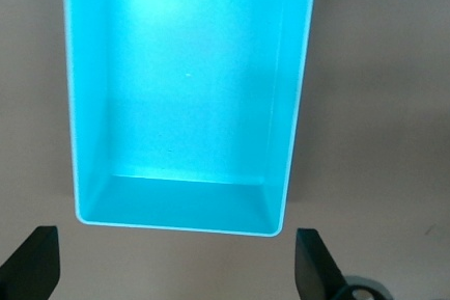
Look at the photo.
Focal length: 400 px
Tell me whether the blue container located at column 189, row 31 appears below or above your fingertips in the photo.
Above.
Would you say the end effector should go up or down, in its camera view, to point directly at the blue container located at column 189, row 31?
Up.
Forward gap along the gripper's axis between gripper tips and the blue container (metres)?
0.349 meters.
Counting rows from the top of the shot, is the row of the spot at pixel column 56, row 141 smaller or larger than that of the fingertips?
Smaller.
